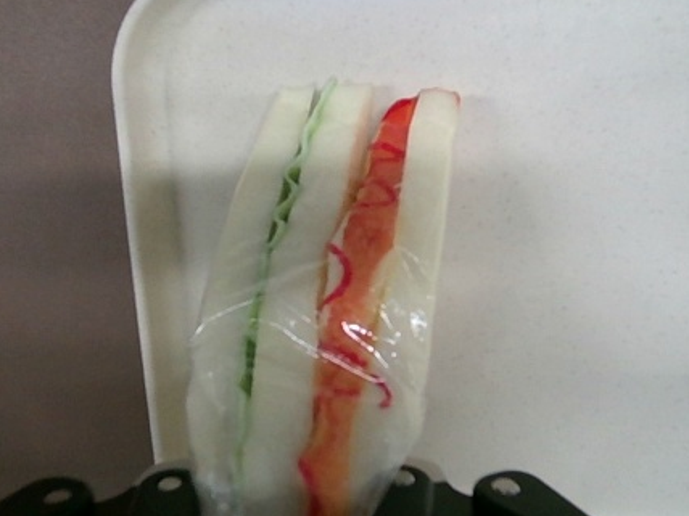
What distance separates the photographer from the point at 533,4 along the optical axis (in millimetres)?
170

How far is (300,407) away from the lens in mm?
111

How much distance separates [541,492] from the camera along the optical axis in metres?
0.111

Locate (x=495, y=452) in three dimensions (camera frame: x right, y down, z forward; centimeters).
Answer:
(4.9, 6.3, 20.3)

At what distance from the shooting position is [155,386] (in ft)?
0.685

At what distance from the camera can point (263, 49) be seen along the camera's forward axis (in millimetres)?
185

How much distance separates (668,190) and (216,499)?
0.483 ft

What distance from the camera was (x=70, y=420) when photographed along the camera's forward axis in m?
0.230

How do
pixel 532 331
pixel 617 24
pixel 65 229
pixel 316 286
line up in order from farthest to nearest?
pixel 65 229, pixel 532 331, pixel 617 24, pixel 316 286

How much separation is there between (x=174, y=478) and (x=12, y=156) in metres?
0.137

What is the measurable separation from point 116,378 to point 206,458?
124mm

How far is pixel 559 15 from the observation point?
170 mm

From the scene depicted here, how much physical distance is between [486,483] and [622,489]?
0.108 m

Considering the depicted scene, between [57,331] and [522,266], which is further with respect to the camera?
[57,331]

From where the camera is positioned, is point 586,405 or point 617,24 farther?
point 586,405

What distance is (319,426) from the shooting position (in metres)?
0.109

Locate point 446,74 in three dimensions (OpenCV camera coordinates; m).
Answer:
(0.030, -0.053, 0.178)

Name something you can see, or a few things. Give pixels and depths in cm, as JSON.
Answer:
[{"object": "sandwich", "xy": [329, 325], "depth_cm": 11.8}, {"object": "tray", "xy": [665, 243], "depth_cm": 17.9}]
